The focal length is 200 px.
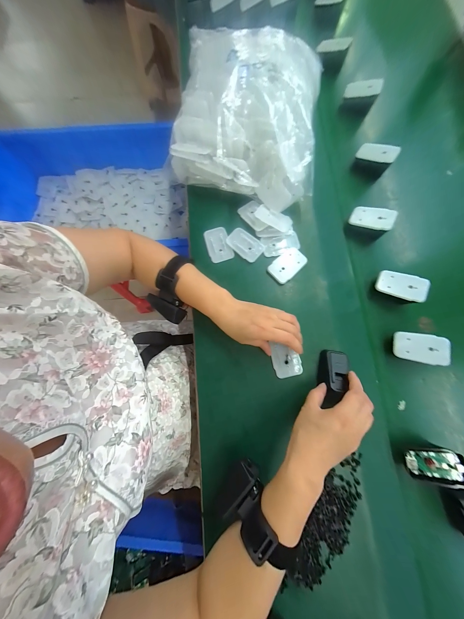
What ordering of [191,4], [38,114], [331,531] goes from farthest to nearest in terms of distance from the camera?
1. [38,114]
2. [191,4]
3. [331,531]

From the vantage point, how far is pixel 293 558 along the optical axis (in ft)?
0.677

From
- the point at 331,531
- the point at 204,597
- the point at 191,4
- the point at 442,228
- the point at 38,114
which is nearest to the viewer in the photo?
the point at 204,597

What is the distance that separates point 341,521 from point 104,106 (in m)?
1.839

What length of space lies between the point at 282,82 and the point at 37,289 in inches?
17.66

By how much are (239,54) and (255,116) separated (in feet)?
0.334

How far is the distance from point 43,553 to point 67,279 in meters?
0.215

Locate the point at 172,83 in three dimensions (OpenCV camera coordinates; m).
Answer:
(-0.325, -1.236, 1.070)

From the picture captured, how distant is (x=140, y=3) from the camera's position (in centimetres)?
71.8

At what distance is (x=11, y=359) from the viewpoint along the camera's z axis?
0.483 feet

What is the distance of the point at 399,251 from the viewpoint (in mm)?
367

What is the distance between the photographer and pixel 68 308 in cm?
18.3

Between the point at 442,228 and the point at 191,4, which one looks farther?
the point at 442,228

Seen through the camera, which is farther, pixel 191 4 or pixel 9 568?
pixel 191 4

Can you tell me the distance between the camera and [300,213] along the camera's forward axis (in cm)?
36.6

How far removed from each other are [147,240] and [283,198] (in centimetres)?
25.2

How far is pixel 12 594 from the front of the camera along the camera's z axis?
0.387ft

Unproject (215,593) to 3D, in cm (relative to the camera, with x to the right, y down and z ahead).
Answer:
(-1.7, 30.1, 20.7)

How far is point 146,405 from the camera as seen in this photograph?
24.5cm

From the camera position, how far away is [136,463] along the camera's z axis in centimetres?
20.9

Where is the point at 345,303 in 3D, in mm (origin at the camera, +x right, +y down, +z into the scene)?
(198, -11, 342)

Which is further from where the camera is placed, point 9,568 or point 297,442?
point 297,442

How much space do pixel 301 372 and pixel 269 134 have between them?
15.70 inches
